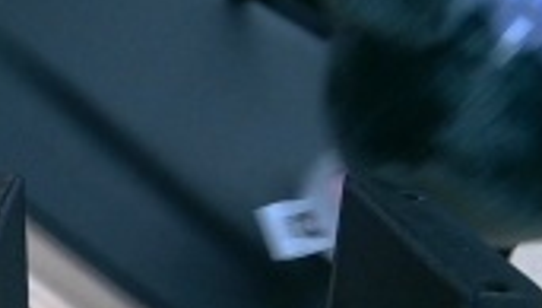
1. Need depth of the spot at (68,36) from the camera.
29.8 centimetres
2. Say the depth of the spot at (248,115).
29.5 centimetres
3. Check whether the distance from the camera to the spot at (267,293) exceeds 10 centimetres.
yep
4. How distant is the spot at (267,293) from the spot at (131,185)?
6.9 centimetres
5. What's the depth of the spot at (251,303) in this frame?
26.4 centimetres
